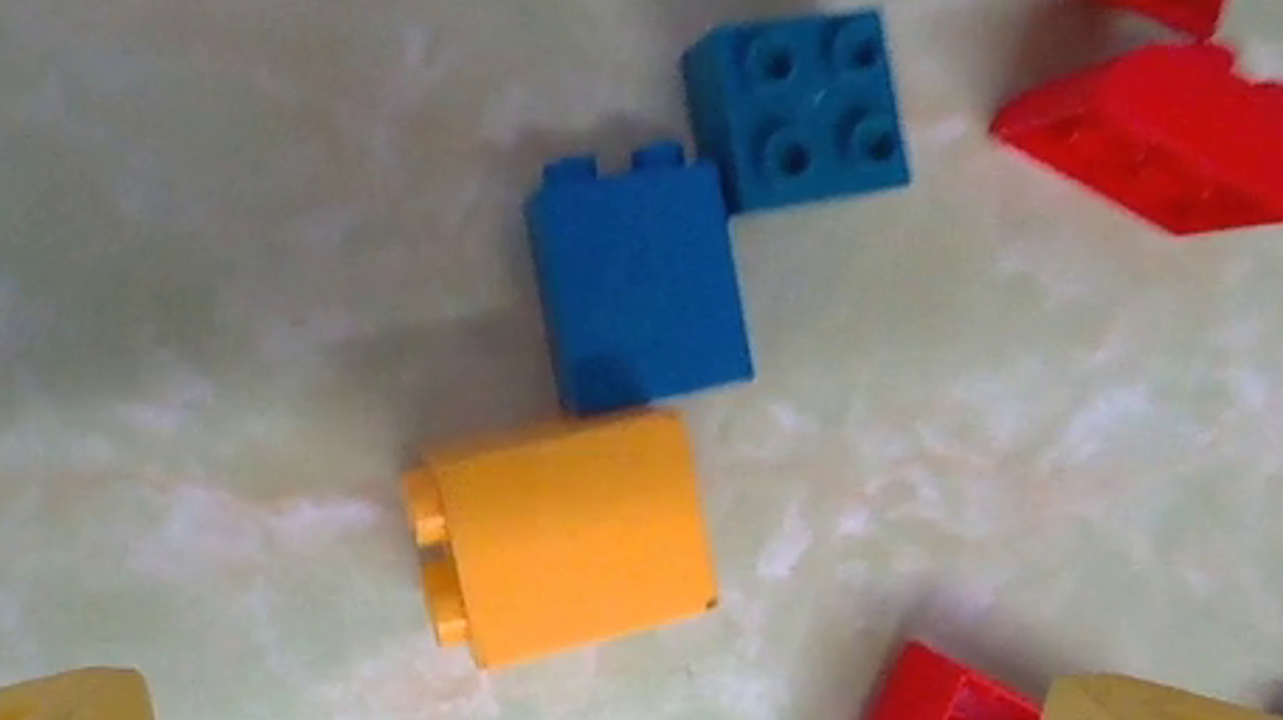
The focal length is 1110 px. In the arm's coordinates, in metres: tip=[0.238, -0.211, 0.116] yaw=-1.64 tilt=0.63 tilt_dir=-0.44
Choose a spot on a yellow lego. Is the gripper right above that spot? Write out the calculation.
Yellow lego: pixel (561, 532)
Where the gripper would land: (478, 548)
Error right in the image: about 0.012 m
Error up in the image: about 0.002 m
Image right, in the arm's axes = (cos(yaw), sin(yaw)) = (cos(-1.64), sin(-1.64)) = (-0.069, -0.998)
Image up, in the arm's axes = (-sin(yaw), cos(yaw)) = (0.998, -0.069)
Move = error right * image right + error up * image up = 0.012 * (-0.069, -0.998) + 0.002 * (0.998, -0.069) = (0.001, -0.012) m
New position = tip + move = (0.238, -0.211) + (0.001, -0.012) = (0.239, -0.223) m
Length of the move = sqrt(0.001^2 + (-0.012)^2) = 0.012 m
Lined up (within 0.02 m)? 0.012 < 0.02, so yes
